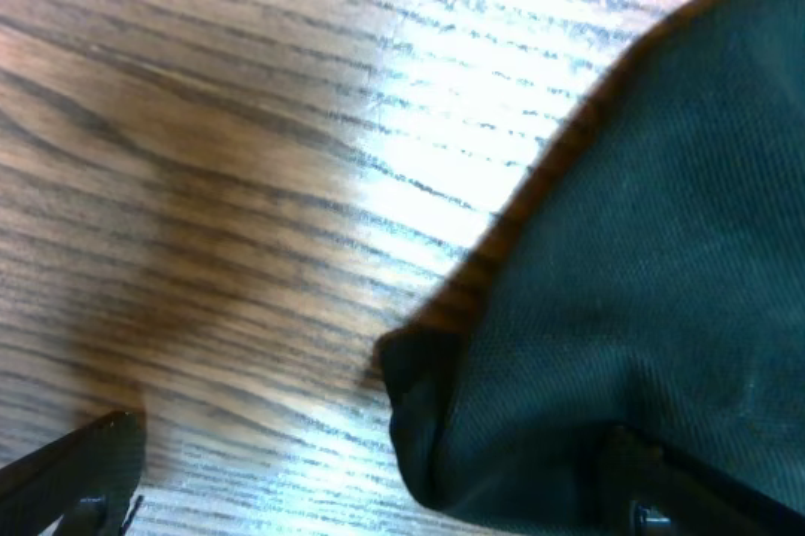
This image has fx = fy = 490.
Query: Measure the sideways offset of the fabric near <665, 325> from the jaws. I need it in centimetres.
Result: 6.0 centimetres right
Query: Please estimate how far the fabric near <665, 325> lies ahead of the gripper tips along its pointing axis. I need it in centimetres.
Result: ~1.3 centimetres
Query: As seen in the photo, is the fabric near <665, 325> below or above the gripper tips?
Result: above
